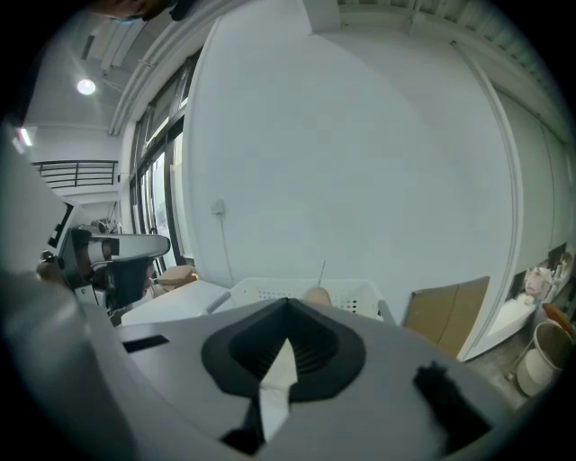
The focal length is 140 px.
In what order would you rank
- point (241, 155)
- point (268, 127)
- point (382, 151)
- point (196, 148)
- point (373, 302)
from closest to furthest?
point (373, 302) < point (382, 151) < point (268, 127) < point (241, 155) < point (196, 148)

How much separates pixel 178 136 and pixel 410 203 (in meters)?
2.579

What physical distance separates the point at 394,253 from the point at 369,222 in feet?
0.612

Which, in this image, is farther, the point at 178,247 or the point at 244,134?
the point at 178,247

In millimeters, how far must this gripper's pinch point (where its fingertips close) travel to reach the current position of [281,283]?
278

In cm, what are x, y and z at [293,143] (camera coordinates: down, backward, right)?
(-41.9, -57.8, 1.9)

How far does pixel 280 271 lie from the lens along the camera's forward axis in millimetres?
719

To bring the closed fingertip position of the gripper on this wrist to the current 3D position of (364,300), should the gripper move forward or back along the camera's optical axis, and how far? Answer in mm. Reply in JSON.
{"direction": "forward", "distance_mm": 177}

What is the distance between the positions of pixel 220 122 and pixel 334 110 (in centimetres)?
70.8

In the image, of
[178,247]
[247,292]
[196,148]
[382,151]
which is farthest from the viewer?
[178,247]

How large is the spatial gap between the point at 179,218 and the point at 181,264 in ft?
2.075

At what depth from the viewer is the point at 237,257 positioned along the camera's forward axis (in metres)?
0.803

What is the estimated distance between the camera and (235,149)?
2.241ft

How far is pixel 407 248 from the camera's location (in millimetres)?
495

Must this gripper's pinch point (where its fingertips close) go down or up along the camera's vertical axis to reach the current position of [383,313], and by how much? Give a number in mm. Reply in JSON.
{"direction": "down", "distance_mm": 95}

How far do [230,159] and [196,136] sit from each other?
460mm

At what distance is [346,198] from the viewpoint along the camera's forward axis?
21.69 inches

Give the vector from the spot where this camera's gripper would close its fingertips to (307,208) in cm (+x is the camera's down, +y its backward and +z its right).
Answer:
(-16.1, -50.9, 8.7)

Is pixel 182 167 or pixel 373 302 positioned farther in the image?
pixel 182 167

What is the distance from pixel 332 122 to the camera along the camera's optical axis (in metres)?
0.503

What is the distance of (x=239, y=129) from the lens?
25.68 inches

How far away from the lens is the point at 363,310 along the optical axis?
0.879ft

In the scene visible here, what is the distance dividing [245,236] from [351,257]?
0.571 metres

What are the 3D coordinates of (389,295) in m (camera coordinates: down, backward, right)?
(0.316, -0.549, 0.492)

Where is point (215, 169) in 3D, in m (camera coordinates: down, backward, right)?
(-0.393, -0.752, -0.468)

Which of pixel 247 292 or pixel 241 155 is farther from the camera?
pixel 241 155

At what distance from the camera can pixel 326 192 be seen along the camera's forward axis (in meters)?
0.575
